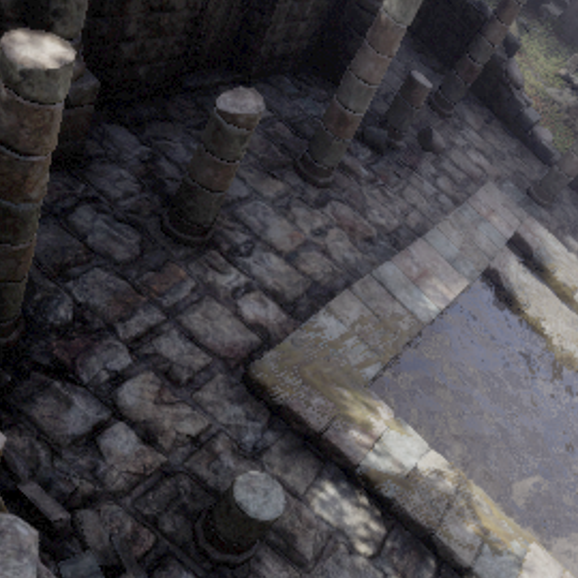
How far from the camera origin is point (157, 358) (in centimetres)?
875

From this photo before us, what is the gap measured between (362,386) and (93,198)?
14.7ft

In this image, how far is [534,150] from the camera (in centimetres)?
2012

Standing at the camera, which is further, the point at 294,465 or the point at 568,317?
the point at 568,317

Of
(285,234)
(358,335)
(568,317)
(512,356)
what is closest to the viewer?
(358,335)

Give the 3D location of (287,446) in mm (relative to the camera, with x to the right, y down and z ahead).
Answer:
(-3, 2035, 8659)

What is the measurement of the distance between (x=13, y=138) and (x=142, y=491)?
3.55 m

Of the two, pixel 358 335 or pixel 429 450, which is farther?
pixel 358 335

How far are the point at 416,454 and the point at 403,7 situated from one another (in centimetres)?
666

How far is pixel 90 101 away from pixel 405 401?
5.95 metres

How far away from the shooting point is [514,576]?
819cm

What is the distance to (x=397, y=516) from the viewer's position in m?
8.45

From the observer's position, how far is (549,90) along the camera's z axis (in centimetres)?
3257

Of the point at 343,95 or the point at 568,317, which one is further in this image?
the point at 568,317

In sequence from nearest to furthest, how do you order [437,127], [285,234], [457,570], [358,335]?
[457,570], [358,335], [285,234], [437,127]

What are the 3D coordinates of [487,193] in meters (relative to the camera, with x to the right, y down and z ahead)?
(4.56, -2.08, 15.94)

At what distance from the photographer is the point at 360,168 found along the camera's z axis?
1441 centimetres

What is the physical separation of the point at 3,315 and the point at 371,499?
474 centimetres

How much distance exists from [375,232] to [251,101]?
13.9ft

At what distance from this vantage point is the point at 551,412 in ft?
40.2

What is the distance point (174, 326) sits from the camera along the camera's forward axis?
30.4ft

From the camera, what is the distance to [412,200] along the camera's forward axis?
1454 cm

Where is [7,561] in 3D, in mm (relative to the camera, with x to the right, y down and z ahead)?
(-1326, 1303, 3240)
